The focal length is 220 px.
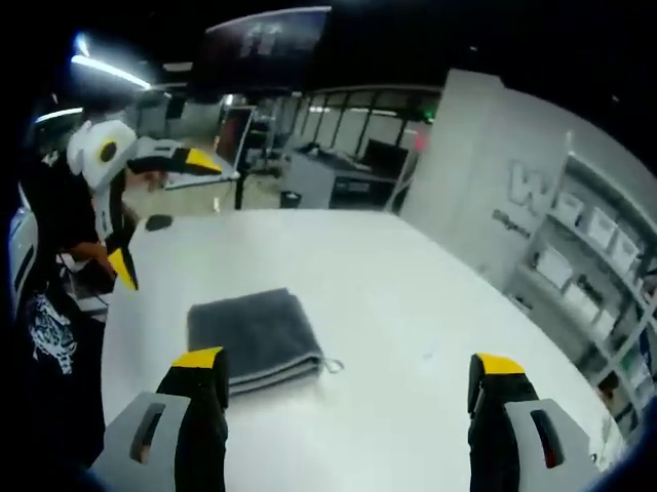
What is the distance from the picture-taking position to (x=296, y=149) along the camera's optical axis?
8.784 ft

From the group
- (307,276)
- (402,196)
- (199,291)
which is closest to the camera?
(199,291)

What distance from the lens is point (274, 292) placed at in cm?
35.6

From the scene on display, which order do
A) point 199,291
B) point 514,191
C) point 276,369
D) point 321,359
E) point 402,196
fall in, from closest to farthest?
point 276,369 < point 321,359 < point 199,291 < point 514,191 < point 402,196

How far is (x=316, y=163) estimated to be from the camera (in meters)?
2.37

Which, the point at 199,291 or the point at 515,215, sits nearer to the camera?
the point at 199,291

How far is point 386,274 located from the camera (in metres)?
0.62

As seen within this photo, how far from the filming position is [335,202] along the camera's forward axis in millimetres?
2423

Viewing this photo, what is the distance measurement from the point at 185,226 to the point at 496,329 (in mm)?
1008

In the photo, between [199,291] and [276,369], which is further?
[199,291]

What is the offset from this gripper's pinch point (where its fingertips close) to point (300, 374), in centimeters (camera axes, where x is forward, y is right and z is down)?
(14.3, -7.0, 11.2)

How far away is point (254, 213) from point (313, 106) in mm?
5376

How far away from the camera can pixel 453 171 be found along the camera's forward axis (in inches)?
89.45

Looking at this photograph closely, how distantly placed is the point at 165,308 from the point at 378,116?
4.49m

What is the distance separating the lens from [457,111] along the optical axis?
1990mm

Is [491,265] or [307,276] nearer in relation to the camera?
[307,276]

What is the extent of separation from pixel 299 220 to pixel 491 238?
2.32m

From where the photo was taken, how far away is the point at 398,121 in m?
3.31

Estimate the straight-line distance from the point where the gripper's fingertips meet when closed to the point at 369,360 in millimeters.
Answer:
269

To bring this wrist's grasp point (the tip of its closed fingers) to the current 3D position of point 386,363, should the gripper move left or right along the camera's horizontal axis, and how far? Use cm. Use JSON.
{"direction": "right", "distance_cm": 7.0}

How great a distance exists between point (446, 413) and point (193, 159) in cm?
53.4

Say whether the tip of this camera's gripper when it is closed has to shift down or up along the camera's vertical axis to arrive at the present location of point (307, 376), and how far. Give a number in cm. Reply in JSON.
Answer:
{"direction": "down", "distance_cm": 11.8}

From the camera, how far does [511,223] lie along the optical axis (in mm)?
1890

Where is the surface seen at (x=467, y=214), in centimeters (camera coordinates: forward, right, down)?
(231.6, 152.7, -50.0)

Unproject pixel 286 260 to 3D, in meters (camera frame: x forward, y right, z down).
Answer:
(0.549, -0.142, 0.013)

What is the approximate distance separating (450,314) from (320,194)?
215.7 cm

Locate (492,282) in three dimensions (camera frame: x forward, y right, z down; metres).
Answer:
(2.154, 1.794, 0.320)
